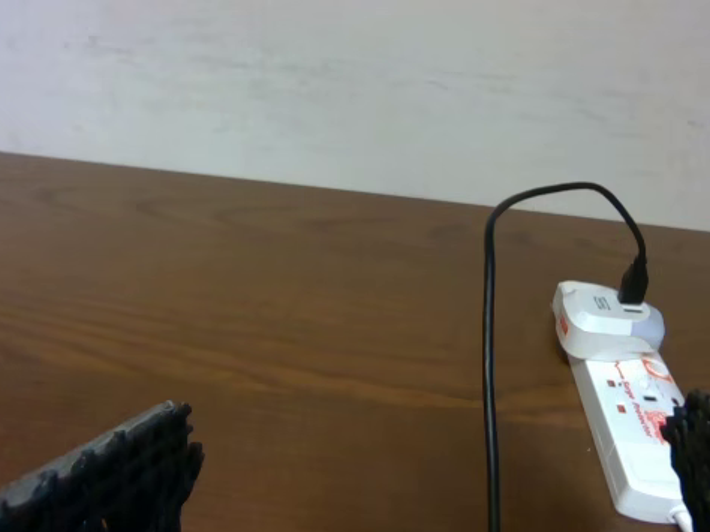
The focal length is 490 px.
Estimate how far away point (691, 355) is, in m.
0.395
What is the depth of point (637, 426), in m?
0.295
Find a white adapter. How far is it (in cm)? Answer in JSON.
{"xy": [608, 331], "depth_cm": 33.3}
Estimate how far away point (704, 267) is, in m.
0.531
